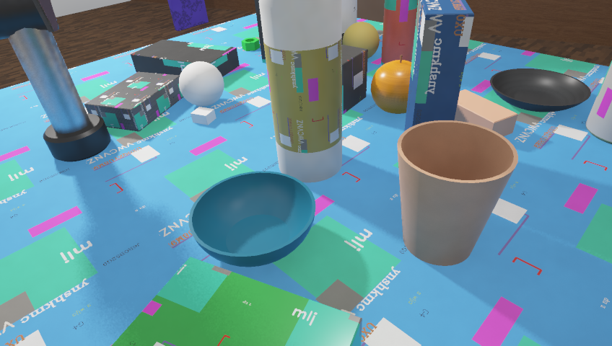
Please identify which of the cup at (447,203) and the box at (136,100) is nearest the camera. The cup.
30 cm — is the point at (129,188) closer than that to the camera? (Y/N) N.
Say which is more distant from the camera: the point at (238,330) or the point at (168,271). The point at (168,271).
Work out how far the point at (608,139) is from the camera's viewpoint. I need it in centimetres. About 46.3 cm.
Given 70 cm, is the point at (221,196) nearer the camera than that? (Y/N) Y.
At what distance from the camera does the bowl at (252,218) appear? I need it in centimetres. About 39.2 cm.
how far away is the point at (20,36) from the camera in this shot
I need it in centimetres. About 42.1 cm.
